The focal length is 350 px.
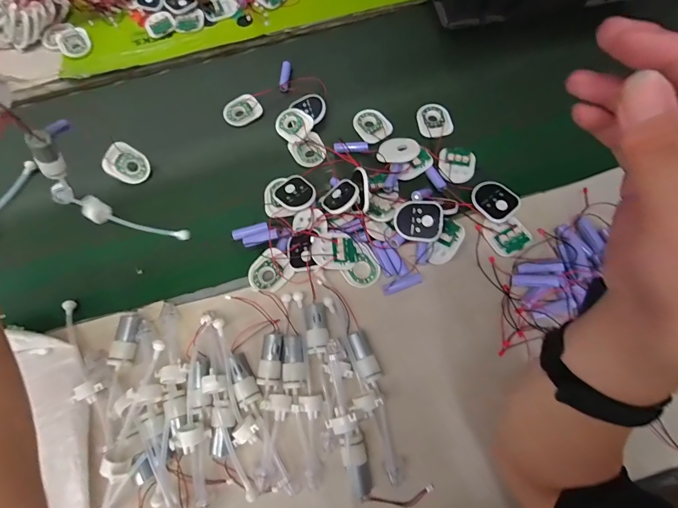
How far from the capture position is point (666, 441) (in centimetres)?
38.7

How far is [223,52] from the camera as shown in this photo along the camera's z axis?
62.5 cm

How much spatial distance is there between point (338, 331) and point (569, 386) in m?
0.244

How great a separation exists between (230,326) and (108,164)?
0.303m

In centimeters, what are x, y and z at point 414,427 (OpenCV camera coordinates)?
(8.6, 19.7, 40.4)

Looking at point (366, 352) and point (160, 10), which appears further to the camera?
point (160, 10)

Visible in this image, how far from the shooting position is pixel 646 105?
0.155m

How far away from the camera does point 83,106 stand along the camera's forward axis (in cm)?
56.9

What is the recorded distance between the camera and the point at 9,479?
0.210m

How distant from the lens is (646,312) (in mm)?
189

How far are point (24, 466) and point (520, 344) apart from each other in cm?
45.7

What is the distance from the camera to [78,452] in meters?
0.397

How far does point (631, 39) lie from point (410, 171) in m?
0.344

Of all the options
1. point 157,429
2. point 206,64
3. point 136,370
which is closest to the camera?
point 157,429

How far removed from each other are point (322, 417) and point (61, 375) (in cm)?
30.9

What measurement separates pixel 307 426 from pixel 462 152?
16.74 inches

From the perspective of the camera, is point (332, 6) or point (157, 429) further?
point (332, 6)

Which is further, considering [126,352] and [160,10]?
[160,10]

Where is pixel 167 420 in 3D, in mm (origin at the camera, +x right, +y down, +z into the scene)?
(-191, 186, 394)

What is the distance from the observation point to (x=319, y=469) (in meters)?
0.388

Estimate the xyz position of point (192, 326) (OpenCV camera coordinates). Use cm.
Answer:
(-18.2, 9.0, 43.9)

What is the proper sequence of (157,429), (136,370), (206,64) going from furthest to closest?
(206,64) → (136,370) → (157,429)

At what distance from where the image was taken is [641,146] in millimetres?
157
